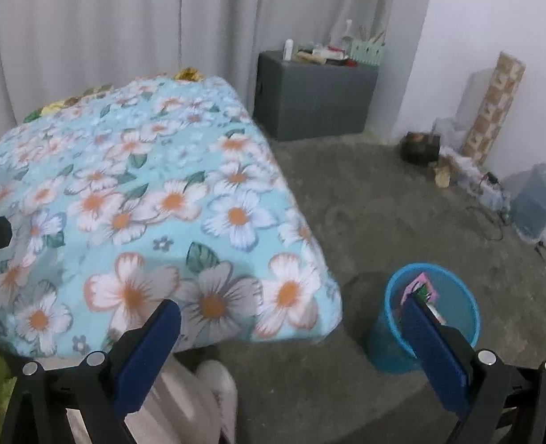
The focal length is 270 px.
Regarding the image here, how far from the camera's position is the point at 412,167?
1269 millimetres

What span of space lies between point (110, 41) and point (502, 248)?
1940 millimetres

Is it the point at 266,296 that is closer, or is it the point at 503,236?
the point at 266,296

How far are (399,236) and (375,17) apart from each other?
1321 millimetres

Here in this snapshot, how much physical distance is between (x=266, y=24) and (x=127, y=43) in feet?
2.217

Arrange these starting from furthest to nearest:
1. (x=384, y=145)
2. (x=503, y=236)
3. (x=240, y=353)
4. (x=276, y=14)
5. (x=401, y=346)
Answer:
(x=384, y=145)
(x=276, y=14)
(x=503, y=236)
(x=240, y=353)
(x=401, y=346)

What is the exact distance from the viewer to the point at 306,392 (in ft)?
1.799

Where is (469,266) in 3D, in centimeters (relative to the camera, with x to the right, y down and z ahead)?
(73.7, 16.8, 82.3)

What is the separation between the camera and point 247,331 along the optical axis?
17.8 cm

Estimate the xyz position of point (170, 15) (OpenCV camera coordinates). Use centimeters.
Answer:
(-45.3, -87.7, 85.7)

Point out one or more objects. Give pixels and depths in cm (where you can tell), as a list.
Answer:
- blue trash bin (461, 304): 51.6 cm
- yellow wrapper (188, 74): 52.2 cm
- water jug (541, 194)
- grey cabinet (314, 97): 118.5 cm

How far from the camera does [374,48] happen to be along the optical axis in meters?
1.141

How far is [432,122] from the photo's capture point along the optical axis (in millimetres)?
1426

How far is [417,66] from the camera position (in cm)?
110.9

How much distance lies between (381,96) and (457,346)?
1.590m

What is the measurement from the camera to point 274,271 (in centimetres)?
20.7

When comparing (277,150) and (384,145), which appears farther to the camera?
(384,145)

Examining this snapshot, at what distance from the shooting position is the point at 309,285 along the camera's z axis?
0.668 feet
